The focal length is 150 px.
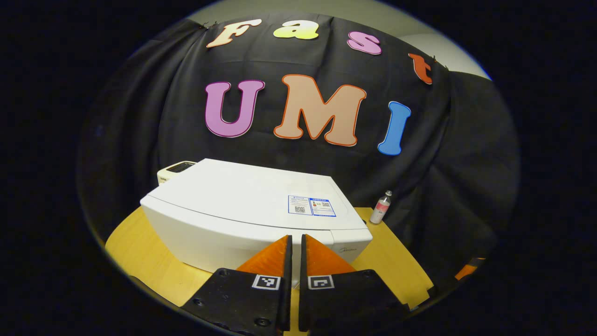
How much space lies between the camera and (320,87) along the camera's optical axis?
0.511 metres

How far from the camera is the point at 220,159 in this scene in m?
0.627

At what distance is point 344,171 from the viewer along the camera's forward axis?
632 millimetres

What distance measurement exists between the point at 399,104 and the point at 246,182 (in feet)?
2.404

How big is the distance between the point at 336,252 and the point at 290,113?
1.794ft

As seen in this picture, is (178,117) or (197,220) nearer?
(197,220)

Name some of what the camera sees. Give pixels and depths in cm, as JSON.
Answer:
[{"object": "white microwave", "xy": [243, 210], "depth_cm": 21.0}, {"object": "bottle", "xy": [381, 207], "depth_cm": 51.9}]

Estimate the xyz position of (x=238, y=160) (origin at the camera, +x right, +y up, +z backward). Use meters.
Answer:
(-0.266, 0.054, -0.627)

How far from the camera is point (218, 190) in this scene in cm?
24.7

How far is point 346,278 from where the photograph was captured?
6.4 centimetres

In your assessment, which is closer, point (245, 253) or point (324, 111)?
point (245, 253)

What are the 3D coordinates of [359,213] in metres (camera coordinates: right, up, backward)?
(0.290, -0.226, -0.638)

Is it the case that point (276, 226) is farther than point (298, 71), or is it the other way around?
point (298, 71)

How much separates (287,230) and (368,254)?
39.4 centimetres

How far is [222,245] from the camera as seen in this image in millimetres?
167

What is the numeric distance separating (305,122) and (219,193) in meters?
0.454

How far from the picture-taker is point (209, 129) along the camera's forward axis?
1.905ft

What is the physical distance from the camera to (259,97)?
1.754 feet
